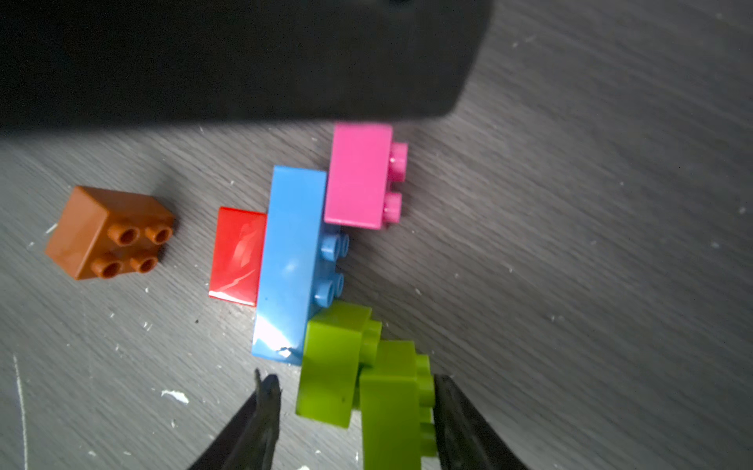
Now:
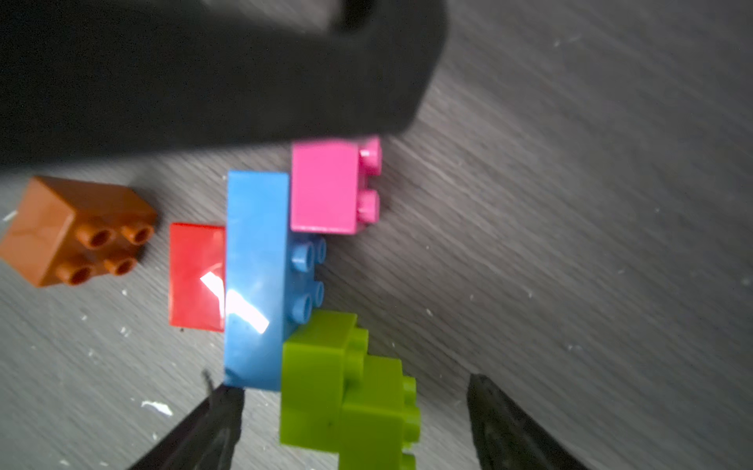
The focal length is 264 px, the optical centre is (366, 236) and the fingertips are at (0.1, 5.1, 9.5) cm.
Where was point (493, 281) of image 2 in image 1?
[475, 258]
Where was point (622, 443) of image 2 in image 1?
[613, 410]
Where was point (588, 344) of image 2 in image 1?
[569, 313]
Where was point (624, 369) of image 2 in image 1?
[607, 336]
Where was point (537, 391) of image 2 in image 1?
[525, 362]
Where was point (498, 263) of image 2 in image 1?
[479, 242]
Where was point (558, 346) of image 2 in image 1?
[541, 317]
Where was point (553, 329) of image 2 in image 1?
[535, 301]
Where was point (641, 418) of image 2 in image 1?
[629, 384]
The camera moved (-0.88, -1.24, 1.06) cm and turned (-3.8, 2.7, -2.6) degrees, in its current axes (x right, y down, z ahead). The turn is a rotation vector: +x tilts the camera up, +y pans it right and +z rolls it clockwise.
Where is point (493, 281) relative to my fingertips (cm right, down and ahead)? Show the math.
Match in image 1: (475, 258)
Lens distortion: small
Corrected for the turn = (475, 258) rotated by (3.8, -2.7, 2.6) degrees = (460, 245)
Shift in y = 245 - 281 = -36 px
Pixels from centre = 245 - 236 = 9 px
Depth = (focal length · move down - pixels from centre · move ahead) / shift = (264 · (-1.24) - 9 · 1.06) / (-36) = (-327.36 - 9.54) / (-36) = -336.9 / (-36) = 9.4 cm
Right of the camera = (x - centre x) · depth / focal length = (493 - 366) · 9.4 / 264 = 4.5 cm
Down from the camera = (y - centre y) · depth / focal length = (281 - 236) · 9.4 / 264 = 1.6 cm
From the fingertips = (right, down, depth) - fingertips = (4.5, 1.6, 9.4) - (0.1, 5.1, 9.5) = (4.4, -3.5, -0.1) cm
Would closing now pinch that exact spot? no
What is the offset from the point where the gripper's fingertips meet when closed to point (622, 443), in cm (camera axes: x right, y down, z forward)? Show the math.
Match in image 1: (613, 410)
Lens distortion: small
Corrected for the turn = (613, 410) rotated by (3.8, -2.7, 2.6) degrees = (575, 389)
Shift in y = 389 - 443 = -54 px
Pixels from centre = 389 - 236 = 153 px
Depth = (focal length · move down - pixels from centre · move ahead) / shift = (264 · (-1.24) - 153 · 1.06) / (-54) = (-327.36 - 162.18) / (-54) = -489.54 / (-54) = 9.1 cm
Right of the camera ≈ 8.8 cm
Down from the camera ≈ 6.7 cm
From the fingertips = (right, down, depth) - fingertips = (8.8, 6.7, 9.1) - (0.1, 5.1, 9.5) = (8.7, 1.6, -0.4) cm
Would closing now pinch that exact spot? no
